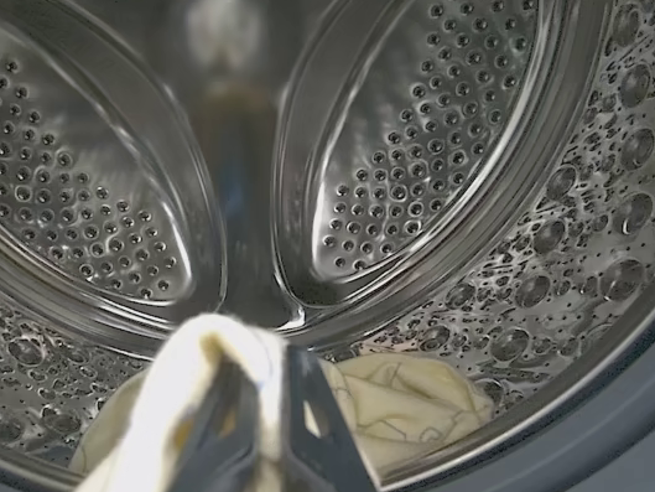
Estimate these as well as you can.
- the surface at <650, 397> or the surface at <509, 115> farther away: The surface at <509, 115>
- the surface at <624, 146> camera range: 38.7 centimetres
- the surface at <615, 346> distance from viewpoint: 21.5 centimetres
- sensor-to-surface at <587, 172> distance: 41.4 centimetres
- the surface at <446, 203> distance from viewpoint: 48.2 centimetres
